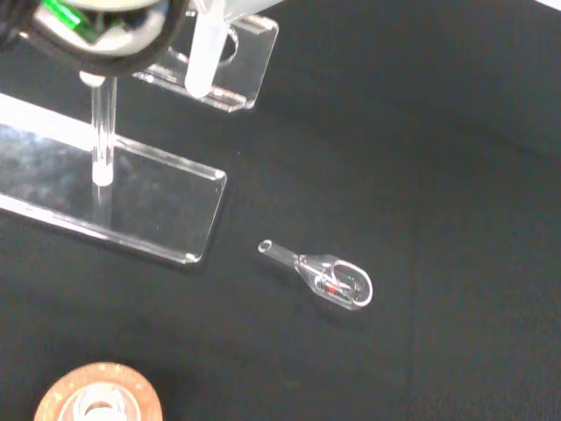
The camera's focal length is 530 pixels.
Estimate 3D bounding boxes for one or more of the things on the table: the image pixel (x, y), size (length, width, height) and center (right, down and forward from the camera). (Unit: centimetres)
clear glass scoop: [336, 280]; [10.5, 3.2, 2.2]; [3.1, 5.4, 46.8] cm

